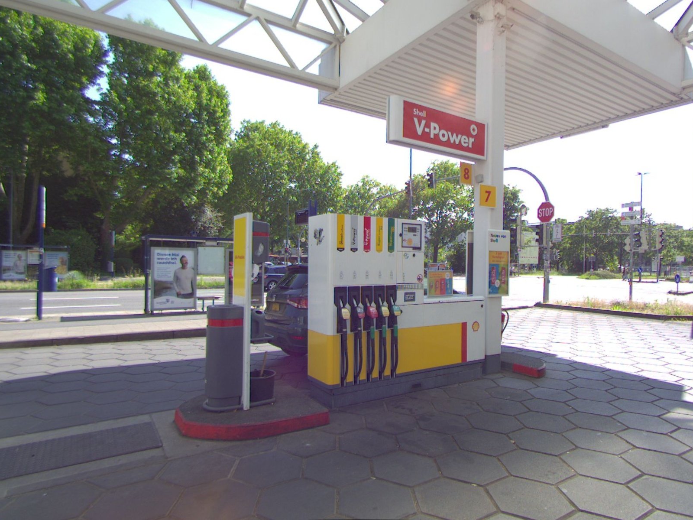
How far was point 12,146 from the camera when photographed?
104 ft

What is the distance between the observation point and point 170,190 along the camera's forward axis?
42.0 m

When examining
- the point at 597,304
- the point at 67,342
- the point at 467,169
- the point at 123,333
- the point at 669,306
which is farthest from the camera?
the point at 597,304

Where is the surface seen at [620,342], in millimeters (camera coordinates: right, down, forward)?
(5170, 1487, 7839)

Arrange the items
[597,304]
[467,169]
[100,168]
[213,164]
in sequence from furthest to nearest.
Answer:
[213,164]
[100,168]
[597,304]
[467,169]

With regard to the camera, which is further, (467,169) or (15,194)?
(15,194)

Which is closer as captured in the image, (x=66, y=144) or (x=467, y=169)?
(x=467, y=169)

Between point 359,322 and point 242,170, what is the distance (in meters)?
50.2

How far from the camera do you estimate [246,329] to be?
975 centimetres

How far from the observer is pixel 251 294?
48.5 feet

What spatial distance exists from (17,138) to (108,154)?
6187mm

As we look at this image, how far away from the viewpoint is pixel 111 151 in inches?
1382

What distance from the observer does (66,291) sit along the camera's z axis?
64.8ft

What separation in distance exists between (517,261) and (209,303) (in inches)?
2951

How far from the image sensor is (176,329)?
29.2ft

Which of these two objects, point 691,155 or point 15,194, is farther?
point 15,194

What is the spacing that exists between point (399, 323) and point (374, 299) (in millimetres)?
428

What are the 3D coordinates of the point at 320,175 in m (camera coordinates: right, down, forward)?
(-3.43, -11.06, 58.39)

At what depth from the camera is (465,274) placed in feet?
19.7

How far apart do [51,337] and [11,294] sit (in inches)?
547

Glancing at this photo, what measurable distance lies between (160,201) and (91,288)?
2024 centimetres

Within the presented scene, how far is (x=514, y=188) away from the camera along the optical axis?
67.2 metres

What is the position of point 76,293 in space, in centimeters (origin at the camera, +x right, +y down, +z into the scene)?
(-1195, 141, 1941)
